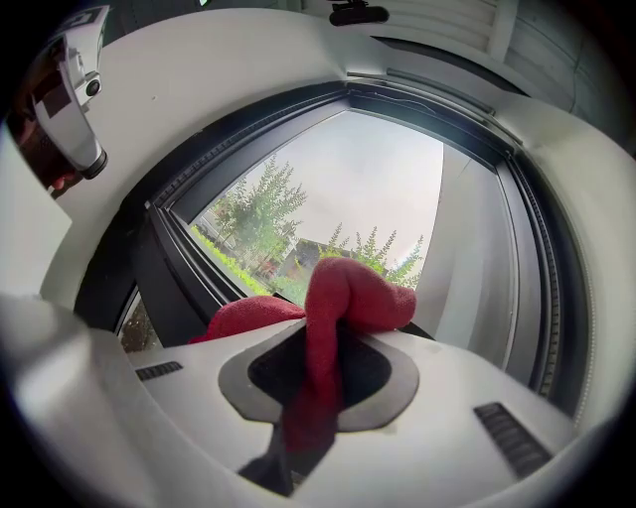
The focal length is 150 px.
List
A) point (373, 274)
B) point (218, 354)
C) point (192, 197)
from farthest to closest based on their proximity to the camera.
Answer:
point (192, 197) → point (373, 274) → point (218, 354)

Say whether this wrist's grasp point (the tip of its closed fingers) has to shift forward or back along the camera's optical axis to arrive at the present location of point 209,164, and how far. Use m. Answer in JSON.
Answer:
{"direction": "forward", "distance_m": 0.122}

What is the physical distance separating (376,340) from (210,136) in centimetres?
40.9

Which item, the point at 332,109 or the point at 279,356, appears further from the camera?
the point at 332,109

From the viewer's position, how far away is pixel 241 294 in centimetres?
13.5

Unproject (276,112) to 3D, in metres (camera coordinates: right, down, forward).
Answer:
(-0.108, -0.333, 0.283)

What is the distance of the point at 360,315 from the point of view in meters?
0.09

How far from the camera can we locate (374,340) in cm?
6.8

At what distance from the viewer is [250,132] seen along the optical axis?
26.5 centimetres

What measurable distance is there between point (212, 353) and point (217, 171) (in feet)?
1.09

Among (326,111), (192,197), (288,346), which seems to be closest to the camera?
(288,346)

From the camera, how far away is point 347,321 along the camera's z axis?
9.3 cm

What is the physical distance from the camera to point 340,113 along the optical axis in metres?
0.48

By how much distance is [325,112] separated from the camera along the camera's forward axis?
415mm

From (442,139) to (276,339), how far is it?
773mm

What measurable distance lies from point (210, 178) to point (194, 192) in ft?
0.14

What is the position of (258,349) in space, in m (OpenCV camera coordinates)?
(-0.028, 0.046, 0.058)

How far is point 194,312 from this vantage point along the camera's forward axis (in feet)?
0.35

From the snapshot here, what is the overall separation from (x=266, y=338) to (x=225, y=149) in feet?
1.13

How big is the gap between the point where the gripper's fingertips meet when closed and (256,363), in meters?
0.06

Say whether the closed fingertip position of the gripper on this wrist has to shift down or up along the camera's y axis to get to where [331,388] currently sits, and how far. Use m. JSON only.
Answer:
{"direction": "down", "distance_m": 0.036}

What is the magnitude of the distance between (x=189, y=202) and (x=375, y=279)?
1.128 ft

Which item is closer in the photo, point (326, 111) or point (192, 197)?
point (192, 197)

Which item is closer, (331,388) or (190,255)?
(331,388)

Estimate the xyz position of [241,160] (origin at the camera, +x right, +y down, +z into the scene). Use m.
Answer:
(-0.179, -0.201, 0.288)

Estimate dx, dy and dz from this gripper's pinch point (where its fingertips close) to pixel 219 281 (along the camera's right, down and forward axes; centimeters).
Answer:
(-9.4, -2.1, 2.4)

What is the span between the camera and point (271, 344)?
0.06 m
